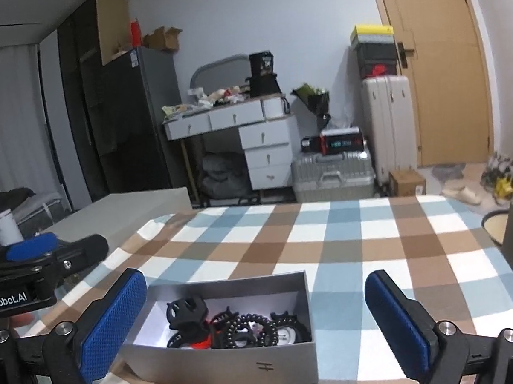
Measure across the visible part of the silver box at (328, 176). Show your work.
Real size ≈ 47.2 cm
Opposite edges: (292, 180), (373, 172)
Size in pixels = √((373 - 292)² + (180 - 172)²) = 81 px
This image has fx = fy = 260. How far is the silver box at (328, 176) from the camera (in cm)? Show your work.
Depth = focal length × real size / size in pixels = 260 × 47.2 / 81 = 151.5 cm
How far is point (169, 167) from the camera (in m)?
2.07
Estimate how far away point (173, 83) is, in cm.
218.0
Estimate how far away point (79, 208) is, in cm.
272.1
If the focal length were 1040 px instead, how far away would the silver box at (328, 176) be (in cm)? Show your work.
Depth = focal length × real size / size in pixels = 1040 × 47.2 / 81 = 606.0 cm
